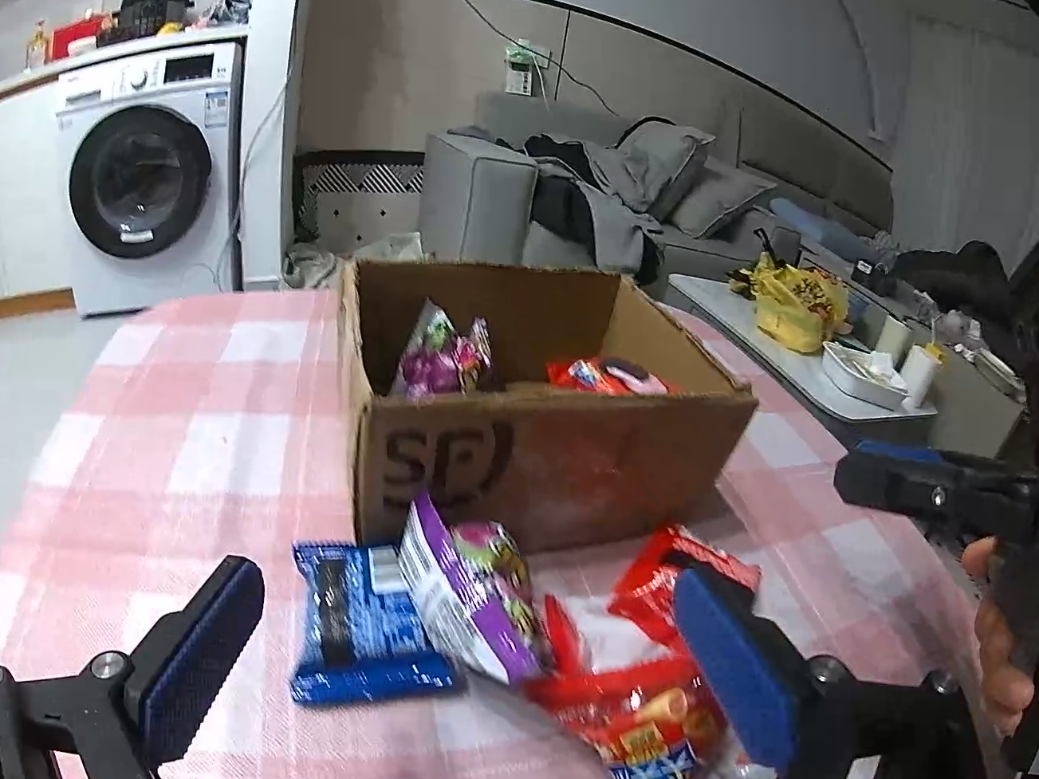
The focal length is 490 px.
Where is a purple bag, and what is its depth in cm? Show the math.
Position in the image: (440, 358)
Opposite edges: (407, 344), (492, 375)
Span in pixels = sqrt((492 - 407)^2 + (375 - 344)^2) = 90 px
Physical span: about 7.2 cm
Distance from the camera = focal length * physical span / span in pixels = 490 * 7.2 / 90 = 39.2 cm
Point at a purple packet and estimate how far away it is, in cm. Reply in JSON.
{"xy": [474, 606], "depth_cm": 20.1}
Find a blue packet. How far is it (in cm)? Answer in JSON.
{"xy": [363, 627], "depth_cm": 24.1}
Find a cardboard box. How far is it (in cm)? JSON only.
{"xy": [545, 470], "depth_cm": 28.6}
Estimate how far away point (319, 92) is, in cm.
196.3
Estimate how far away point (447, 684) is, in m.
0.24
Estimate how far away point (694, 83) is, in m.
2.25
